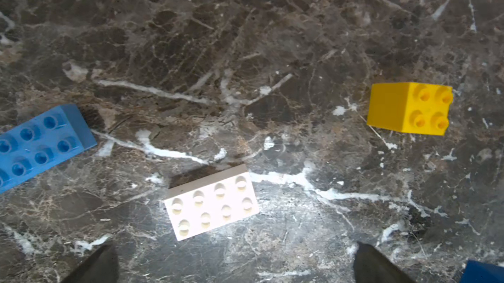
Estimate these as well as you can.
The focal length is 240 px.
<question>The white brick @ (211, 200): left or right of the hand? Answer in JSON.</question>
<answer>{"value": "left"}</answer>
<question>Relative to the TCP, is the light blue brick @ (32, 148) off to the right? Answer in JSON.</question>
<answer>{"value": false}</answer>
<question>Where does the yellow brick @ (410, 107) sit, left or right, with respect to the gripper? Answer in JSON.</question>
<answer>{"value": "right"}</answer>
